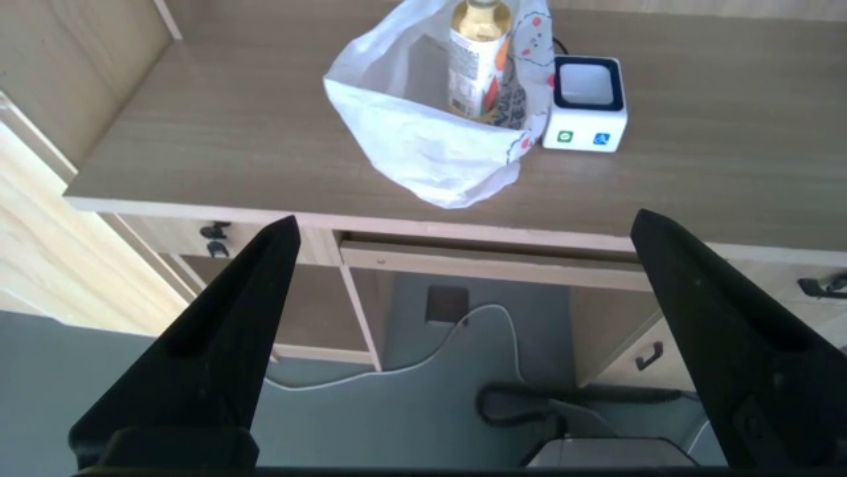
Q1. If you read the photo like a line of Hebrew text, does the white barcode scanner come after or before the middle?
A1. Before

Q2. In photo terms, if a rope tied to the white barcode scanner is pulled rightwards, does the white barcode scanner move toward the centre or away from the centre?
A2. Away from the centre

